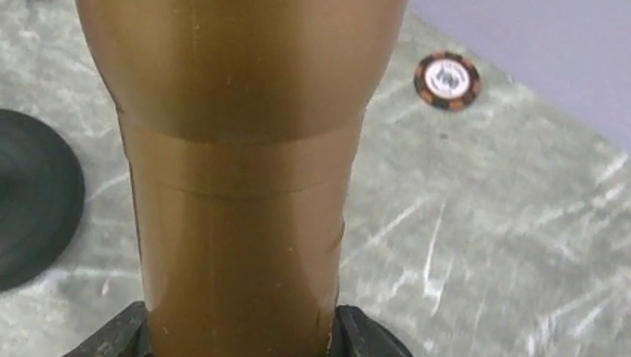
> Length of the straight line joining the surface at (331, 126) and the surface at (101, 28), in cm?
3.4 cm.
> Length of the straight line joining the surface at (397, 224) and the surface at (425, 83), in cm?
9.4 cm.
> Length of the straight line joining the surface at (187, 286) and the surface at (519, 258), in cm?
29.1 cm.
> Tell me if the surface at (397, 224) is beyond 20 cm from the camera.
Yes.
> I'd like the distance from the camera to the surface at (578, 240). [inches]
14.4 in.
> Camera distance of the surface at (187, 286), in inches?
4.0 in.
